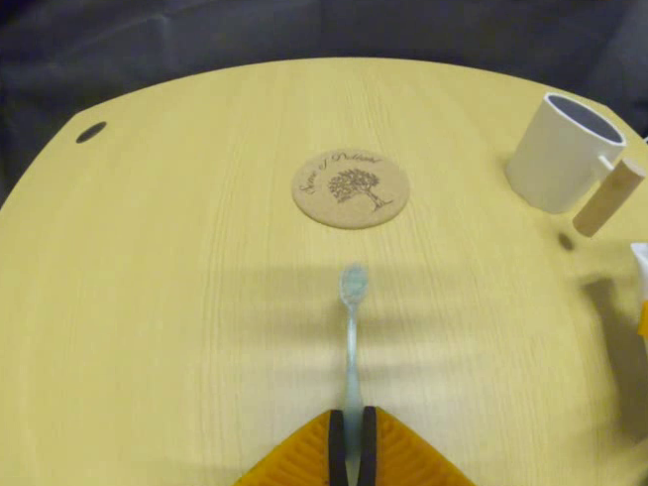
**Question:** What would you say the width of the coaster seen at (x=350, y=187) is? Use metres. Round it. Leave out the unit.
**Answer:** 0.10

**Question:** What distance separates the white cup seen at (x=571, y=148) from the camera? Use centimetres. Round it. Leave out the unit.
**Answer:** 19

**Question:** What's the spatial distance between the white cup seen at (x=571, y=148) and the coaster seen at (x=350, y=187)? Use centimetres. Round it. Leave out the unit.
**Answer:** 19

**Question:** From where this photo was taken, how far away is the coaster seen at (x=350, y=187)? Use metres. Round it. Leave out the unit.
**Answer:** 0.25

